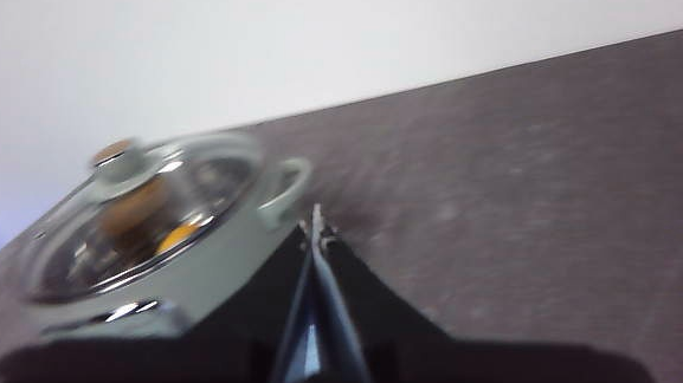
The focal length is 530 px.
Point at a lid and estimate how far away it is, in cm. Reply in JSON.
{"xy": [150, 200], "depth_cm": 56.6}
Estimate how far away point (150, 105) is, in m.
1.05
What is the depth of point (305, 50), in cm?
86.5
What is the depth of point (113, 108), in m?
1.08
